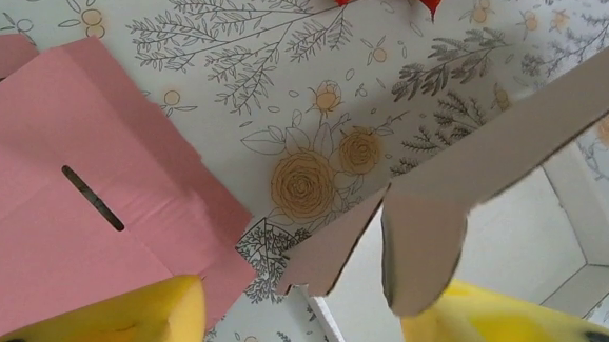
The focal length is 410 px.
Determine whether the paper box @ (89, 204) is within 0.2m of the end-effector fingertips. Yes
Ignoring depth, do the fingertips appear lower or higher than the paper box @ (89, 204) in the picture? Lower
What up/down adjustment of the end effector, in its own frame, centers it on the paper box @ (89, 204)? Down 0.035m
